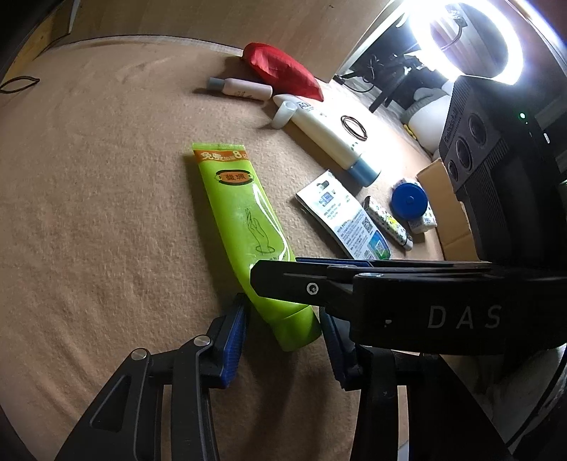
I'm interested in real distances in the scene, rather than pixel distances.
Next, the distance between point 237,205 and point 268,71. 176 millimetres
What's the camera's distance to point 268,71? 188 millimetres
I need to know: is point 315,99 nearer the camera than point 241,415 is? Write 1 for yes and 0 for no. 0
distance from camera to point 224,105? 182 millimetres
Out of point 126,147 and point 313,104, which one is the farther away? Point 313,104
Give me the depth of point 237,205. 132 millimetres
